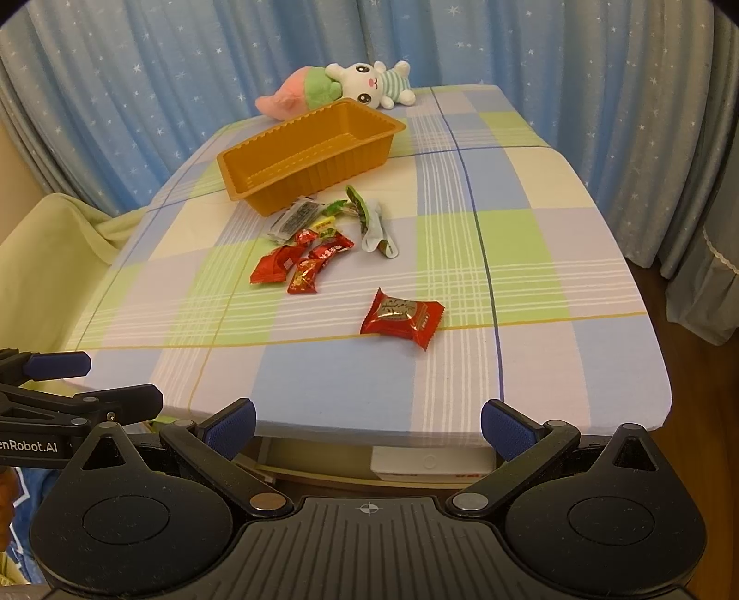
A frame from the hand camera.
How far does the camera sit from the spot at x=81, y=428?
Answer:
0.102 meters
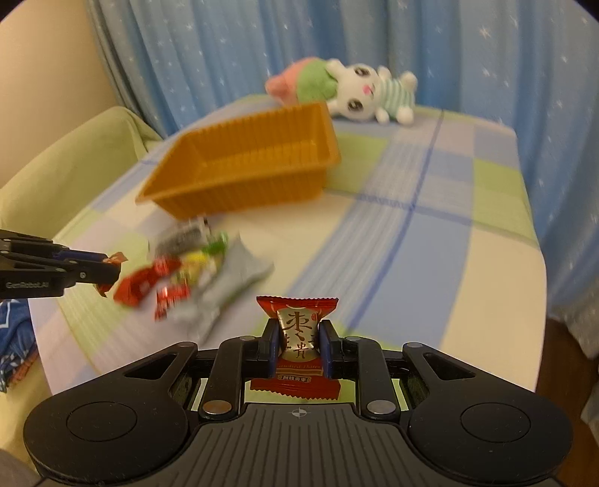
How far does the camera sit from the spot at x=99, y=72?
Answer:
1.053 meters
